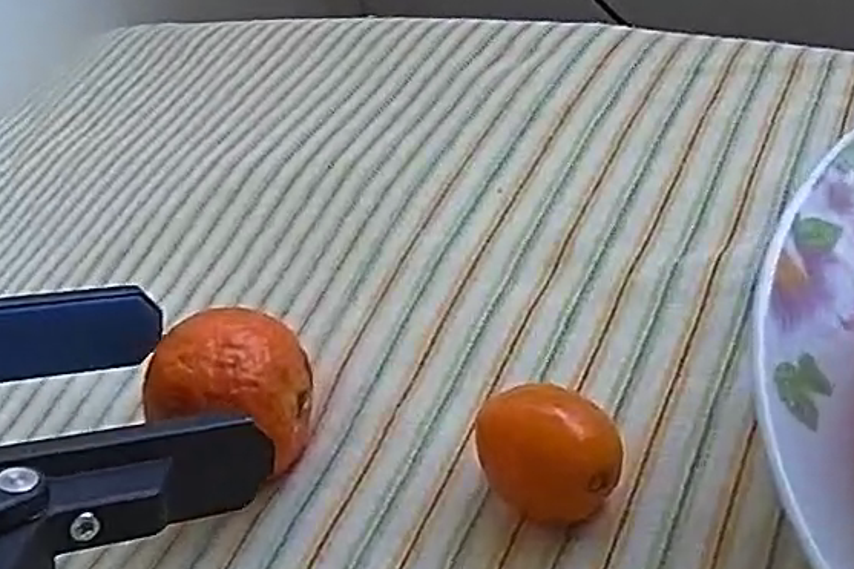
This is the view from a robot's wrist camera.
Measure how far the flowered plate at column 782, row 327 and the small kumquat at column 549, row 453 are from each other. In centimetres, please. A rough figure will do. 5
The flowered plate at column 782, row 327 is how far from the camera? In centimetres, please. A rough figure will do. 15
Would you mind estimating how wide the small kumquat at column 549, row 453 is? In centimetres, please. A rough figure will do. 3
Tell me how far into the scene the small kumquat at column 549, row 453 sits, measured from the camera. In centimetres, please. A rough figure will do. 17
